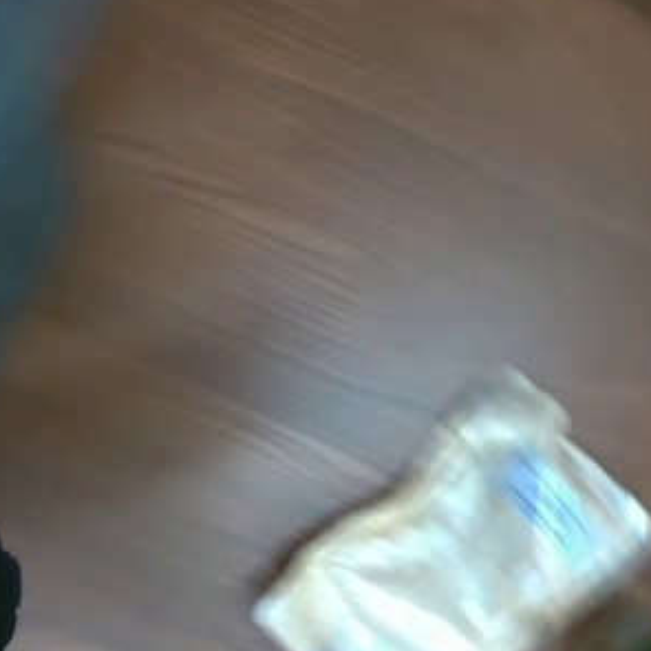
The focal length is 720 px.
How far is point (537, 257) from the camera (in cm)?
48.8
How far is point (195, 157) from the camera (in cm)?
44.9
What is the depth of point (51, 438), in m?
0.42
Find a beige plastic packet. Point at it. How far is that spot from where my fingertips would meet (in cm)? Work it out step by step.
Where the fingertips would meet: pixel (355, 569), depth ≈ 9.5 cm
Beige plastic packet: pixel (415, 603), depth ≈ 43.1 cm
Ahead = object depth - fingertip depth = 43.1 - 9.5 = 33.6 cm
Right of the fingertips ≈ 3.3 cm
Down from the fingertips ≈ 14.0 cm
Total distance = √(ahead² + right² + down²) = √(33.6² + 3.3² + 14.0²) = 36.5 cm
